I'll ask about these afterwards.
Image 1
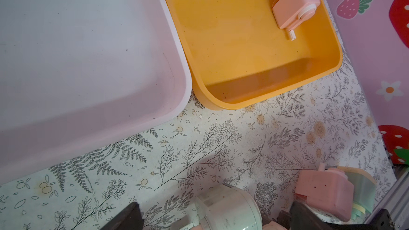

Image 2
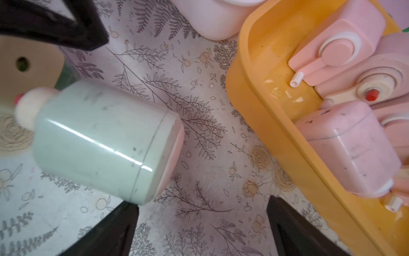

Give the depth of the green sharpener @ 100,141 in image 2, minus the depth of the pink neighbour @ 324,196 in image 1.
-0.191m

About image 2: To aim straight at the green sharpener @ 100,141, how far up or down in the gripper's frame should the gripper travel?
Up: 0.050m

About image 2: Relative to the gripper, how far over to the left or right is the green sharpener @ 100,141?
Left: 0.050m

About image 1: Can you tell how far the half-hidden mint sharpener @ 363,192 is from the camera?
0.276m

